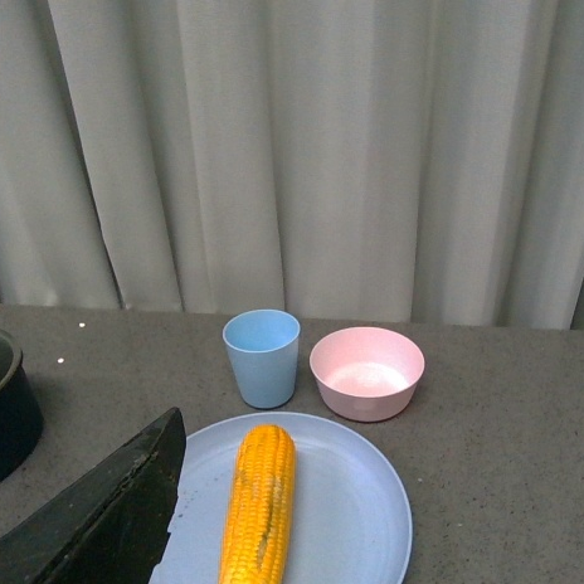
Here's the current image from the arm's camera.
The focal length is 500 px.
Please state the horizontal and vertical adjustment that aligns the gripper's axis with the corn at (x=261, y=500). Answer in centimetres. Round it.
7 cm left, then 23 cm down.

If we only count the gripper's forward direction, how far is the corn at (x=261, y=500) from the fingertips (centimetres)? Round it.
About 17 cm.

